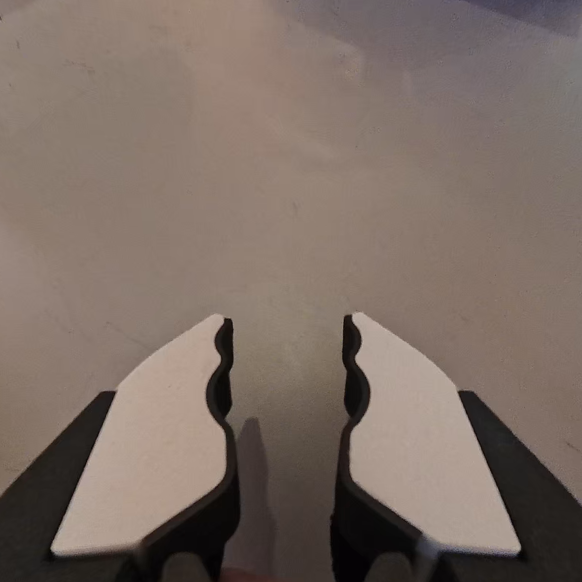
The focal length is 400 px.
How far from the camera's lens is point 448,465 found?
2.76 inches

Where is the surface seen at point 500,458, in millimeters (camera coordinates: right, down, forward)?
(40, 32, 72)

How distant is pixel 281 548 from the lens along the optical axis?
0.145 metres

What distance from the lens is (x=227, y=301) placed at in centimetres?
20.7

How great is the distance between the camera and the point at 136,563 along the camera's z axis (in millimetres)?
56

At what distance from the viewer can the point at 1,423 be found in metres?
0.178

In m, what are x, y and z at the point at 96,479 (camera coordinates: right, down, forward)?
(-0.035, 0.034, 0.067)

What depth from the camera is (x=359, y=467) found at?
7.0 centimetres

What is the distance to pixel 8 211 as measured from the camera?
248 millimetres

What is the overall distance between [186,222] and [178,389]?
16.1 cm

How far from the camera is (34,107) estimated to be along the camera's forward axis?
29.8 cm

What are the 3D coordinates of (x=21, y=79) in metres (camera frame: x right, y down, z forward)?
(-0.195, -0.148, 0.315)

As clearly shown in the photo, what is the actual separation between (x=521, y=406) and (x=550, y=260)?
83 mm

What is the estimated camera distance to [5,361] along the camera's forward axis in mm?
195
